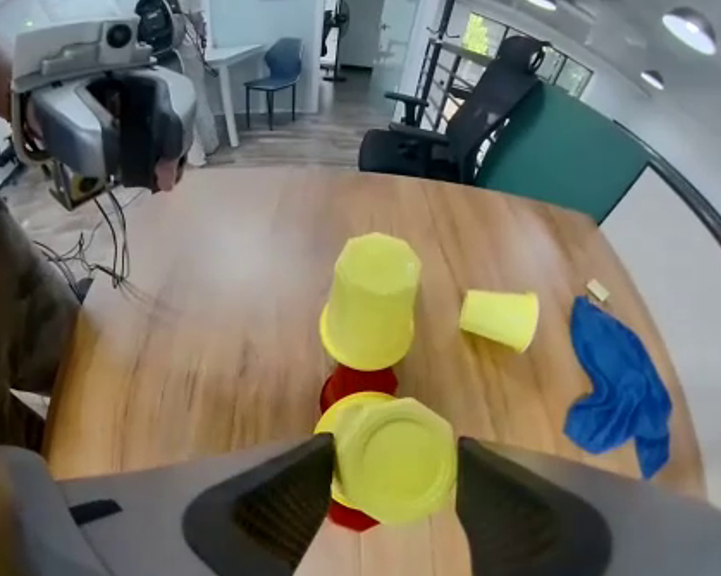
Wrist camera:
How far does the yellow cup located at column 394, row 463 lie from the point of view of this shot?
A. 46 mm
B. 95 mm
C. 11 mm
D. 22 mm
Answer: B
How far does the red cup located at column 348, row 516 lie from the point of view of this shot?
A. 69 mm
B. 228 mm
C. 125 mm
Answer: C
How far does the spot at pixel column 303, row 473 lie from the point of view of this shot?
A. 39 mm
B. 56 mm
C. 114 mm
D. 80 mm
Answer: D
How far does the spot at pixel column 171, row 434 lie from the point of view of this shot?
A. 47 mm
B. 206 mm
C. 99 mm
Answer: B
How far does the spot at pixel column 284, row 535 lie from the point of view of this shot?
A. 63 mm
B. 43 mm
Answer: A
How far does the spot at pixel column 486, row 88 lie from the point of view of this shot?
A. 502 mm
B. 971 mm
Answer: B
